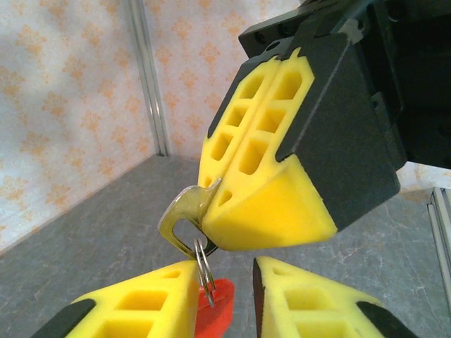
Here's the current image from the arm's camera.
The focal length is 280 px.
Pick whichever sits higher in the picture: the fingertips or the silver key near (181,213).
the silver key near (181,213)
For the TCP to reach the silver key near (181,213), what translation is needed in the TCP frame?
1.4 centimeters left; 2.3 centimeters up; 0.2 centimeters forward
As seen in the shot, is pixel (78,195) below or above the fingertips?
above
